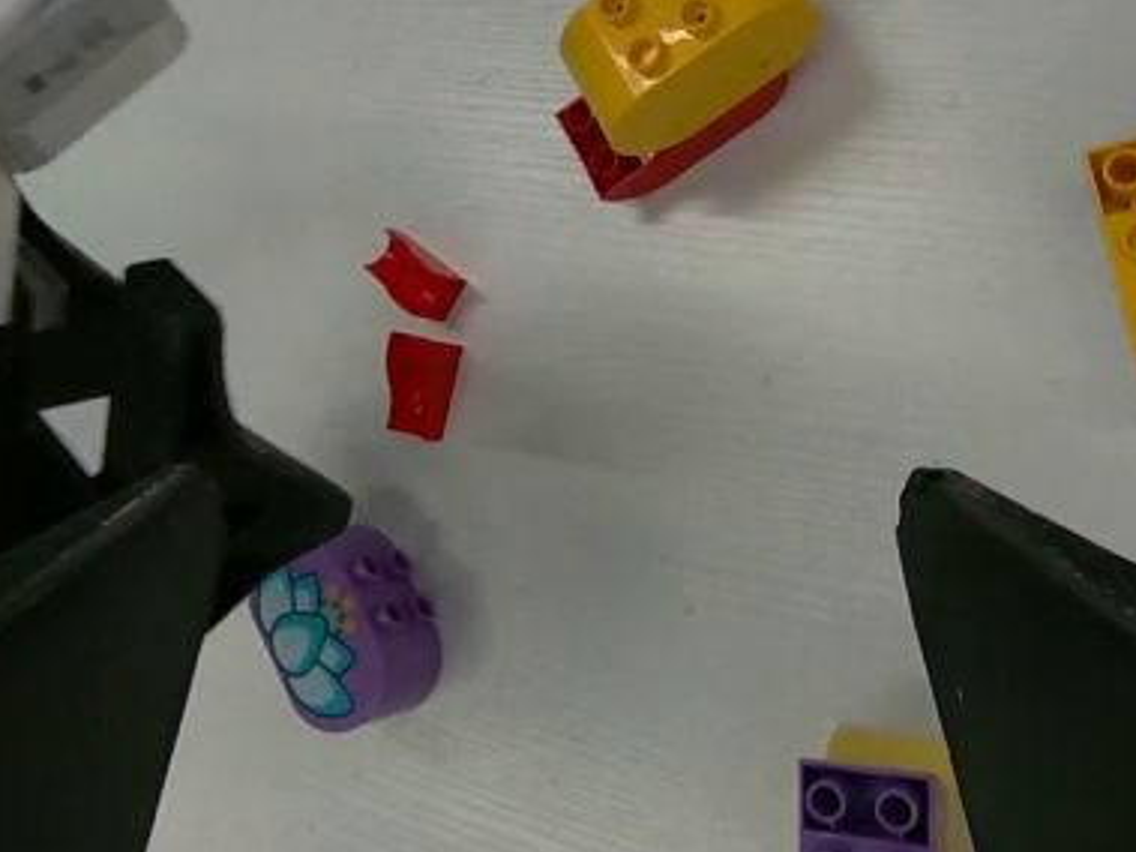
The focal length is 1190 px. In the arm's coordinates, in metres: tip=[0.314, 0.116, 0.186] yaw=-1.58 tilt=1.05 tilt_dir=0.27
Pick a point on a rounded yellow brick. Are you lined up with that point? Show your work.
Rounded yellow brick: at (714, 16)
Spot straight below the gripper: (872, 486)
Error right in the image ≈ -0.020 m
Error up in the image ≈ 0.113 m
Image right, in the arm's axes = (cos(yaw), sin(yaw)) = (cos(-1.58), sin(-1.58)) = (-0.009, -1.000)
Image up, in the arm's axes = (-sin(yaw), cos(yaw)) = (1.000, -0.009)
Move = error right * image right + error up * image up = -0.020 * (-0.009, -1.000) + 0.113 * (1.000, -0.009) = (0.113, 0.019) m
Goal = tip + move = (0.314, 0.116) + (0.113, 0.019) = (0.427, 0.135) m
Distance to move = sqrt(0.113^2 + 0.019^2) = 0.115 m
Lined up (within 0.02 m)? 0.115 >= 0.02, so no
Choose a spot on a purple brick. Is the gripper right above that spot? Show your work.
Purple brick: at (346, 619)
Spot straight below the gripper: (872, 486)
Error right in the image ≈ -0.149 m
Error up in the image ≈ -0.037 m
Image right, in the arm's axes = (cos(yaw), sin(yaw)) = (cos(-1.58), sin(-1.58)) = (-0.009, -1.000)
Image up, in the arm's axes = (-sin(yaw), cos(yaw)) = (1.000, -0.009)
Move = error right * image right + error up * image up = -0.149 * (-0.009, -1.000) + (-0.037) * (1.000, -0.009) = (-0.036, 0.149) m
Goal = tip + move = (0.314, 0.116) + (-0.036, 0.149) = (0.278, 0.265) m
Distance to move = sqrt((-0.036)^2 + 0.149^2) = 0.153 m
Lined up (within 0.02 m)? 0.153 >= 0.02, so no
